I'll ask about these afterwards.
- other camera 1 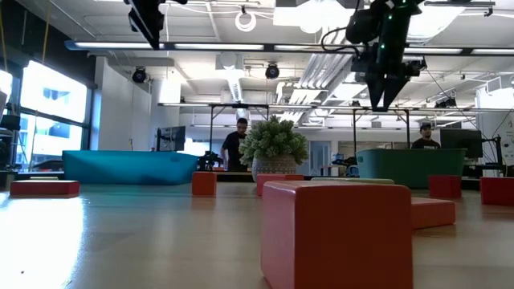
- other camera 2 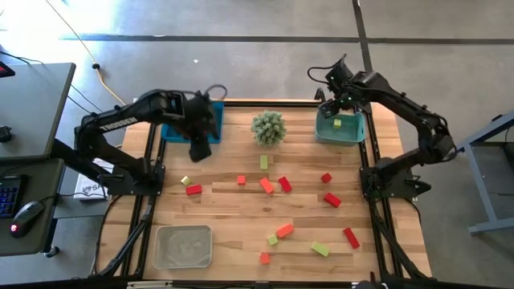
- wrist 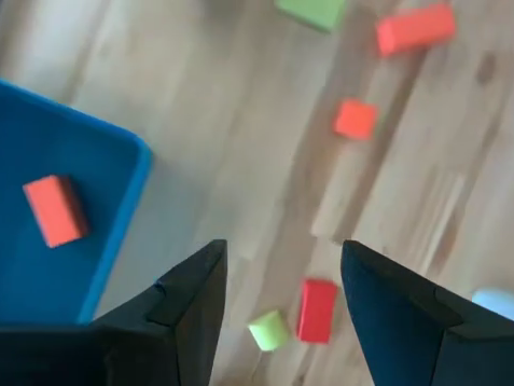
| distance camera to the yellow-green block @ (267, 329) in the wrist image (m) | 0.348 |
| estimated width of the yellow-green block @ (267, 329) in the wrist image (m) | 0.035 |
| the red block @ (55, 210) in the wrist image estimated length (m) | 0.062 |
